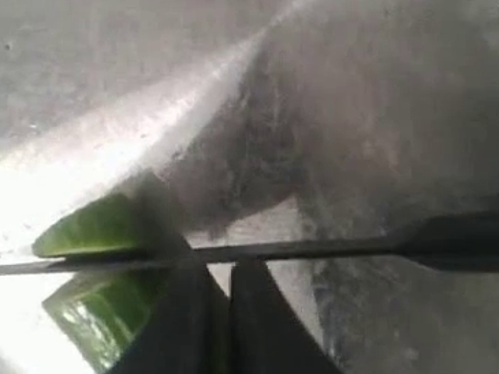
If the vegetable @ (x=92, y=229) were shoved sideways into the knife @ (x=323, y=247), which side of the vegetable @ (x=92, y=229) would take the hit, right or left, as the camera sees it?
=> right
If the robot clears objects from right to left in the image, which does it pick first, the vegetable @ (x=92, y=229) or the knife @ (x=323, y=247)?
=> the knife
